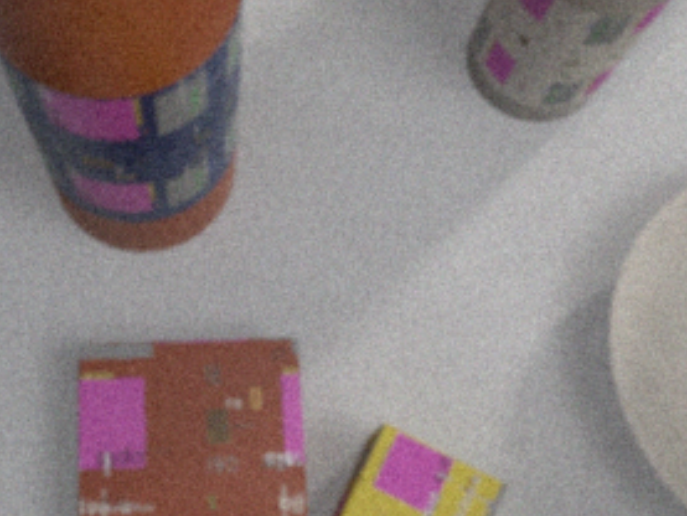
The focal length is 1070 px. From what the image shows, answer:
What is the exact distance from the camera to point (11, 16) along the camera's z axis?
0.814 ft

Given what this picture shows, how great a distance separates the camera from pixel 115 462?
37.7 centimetres

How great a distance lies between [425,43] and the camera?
0.47 metres

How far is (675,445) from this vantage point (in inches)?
16.32

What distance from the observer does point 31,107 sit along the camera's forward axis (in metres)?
0.31

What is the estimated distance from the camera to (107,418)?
0.38m

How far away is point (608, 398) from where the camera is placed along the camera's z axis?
1.419 feet

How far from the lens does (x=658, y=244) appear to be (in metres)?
0.43

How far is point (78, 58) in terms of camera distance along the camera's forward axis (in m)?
0.26
